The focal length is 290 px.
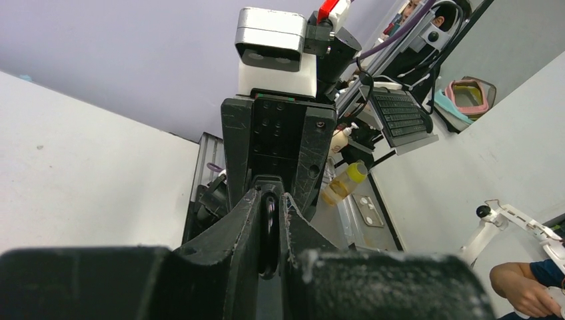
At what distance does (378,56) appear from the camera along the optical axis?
715 mm

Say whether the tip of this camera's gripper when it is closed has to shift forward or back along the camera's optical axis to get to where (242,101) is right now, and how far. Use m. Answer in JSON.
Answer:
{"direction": "forward", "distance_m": 0.052}

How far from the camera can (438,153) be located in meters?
2.498

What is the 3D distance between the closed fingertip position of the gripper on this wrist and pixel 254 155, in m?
0.090

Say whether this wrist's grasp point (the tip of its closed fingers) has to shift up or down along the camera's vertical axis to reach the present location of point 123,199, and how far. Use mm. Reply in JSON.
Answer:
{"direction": "down", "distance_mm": 59}

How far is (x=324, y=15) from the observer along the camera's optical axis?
0.590ft

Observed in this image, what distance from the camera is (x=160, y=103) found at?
2.618 feet

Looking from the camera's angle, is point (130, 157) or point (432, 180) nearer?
point (130, 157)

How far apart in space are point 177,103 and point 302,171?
69.1 cm

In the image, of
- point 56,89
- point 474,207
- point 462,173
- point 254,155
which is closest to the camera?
point 254,155

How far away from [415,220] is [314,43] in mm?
2646

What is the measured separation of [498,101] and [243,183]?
2.692 metres

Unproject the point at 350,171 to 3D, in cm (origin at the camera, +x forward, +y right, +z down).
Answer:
(91.2, 22.1, 2.5)

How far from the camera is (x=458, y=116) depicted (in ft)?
7.808

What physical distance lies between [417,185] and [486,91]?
0.942 meters

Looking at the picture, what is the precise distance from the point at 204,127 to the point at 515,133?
2.234 meters

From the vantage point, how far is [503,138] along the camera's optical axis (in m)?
2.088

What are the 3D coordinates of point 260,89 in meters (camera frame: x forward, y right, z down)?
(0.212, -0.015, -0.054)

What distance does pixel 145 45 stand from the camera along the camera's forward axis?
695 millimetres

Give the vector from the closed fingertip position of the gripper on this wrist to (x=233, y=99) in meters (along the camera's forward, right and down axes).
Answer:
(0.053, -0.028, -0.062)

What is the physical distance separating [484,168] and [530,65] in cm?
82.1

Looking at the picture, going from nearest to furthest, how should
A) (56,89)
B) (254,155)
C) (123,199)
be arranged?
(254,155) < (123,199) < (56,89)

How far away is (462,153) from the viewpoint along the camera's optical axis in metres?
2.316

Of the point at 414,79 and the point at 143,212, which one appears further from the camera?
the point at 414,79

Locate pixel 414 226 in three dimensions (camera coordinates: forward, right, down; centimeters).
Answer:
(247.8, 115.6, 54.0)

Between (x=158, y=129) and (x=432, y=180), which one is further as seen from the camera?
(x=432, y=180)

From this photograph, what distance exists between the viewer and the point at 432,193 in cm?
243.0
